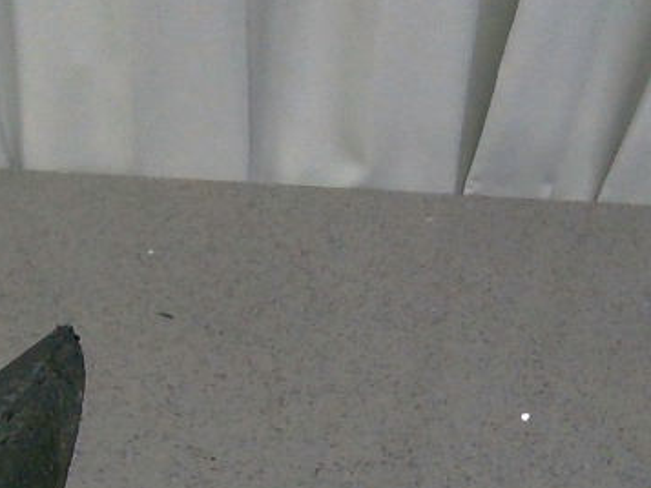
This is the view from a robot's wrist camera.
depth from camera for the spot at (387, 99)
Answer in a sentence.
The spot at (387, 99) lies at roughly 61.3 centimetres from the camera.
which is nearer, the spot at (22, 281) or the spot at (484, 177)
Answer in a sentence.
Comparing how far the spot at (22, 281) and the spot at (484, 177) are from the camera, the nearer is the spot at (22, 281).
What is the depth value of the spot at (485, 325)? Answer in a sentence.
The distance from the camera to the spot at (485, 325) is 52.9 centimetres.
